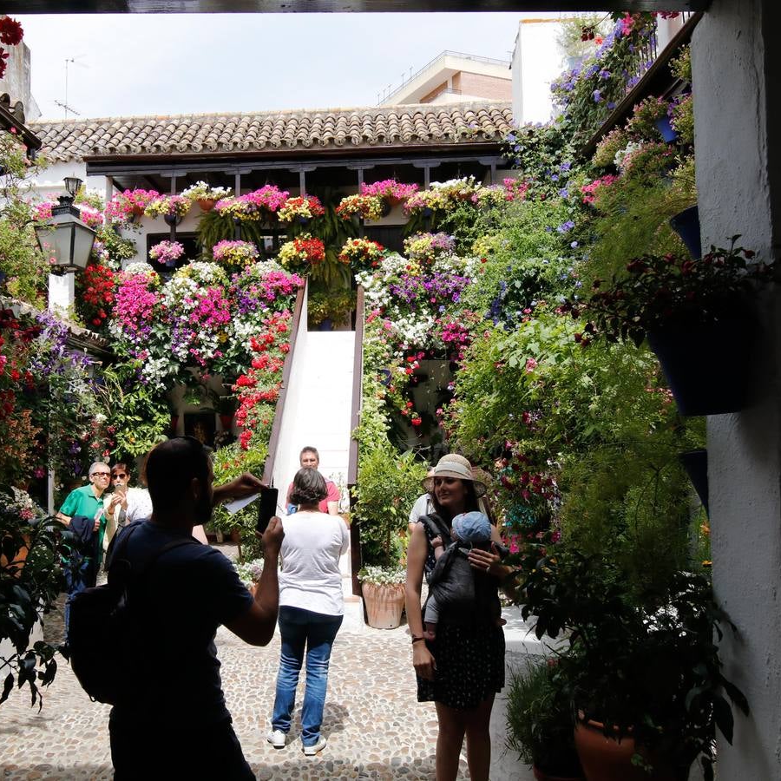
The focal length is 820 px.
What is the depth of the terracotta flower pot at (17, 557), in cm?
338.1
